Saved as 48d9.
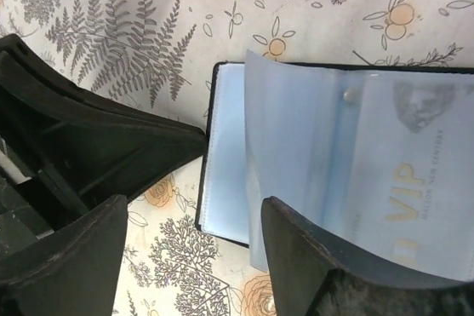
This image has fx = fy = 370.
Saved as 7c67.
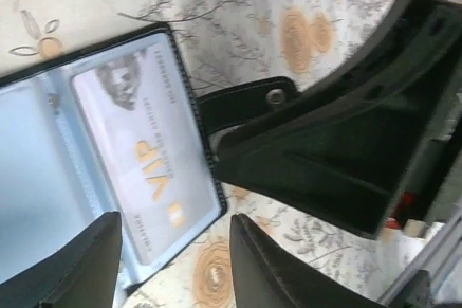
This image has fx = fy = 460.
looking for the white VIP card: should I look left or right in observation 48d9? right
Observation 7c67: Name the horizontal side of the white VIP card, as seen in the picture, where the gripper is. right
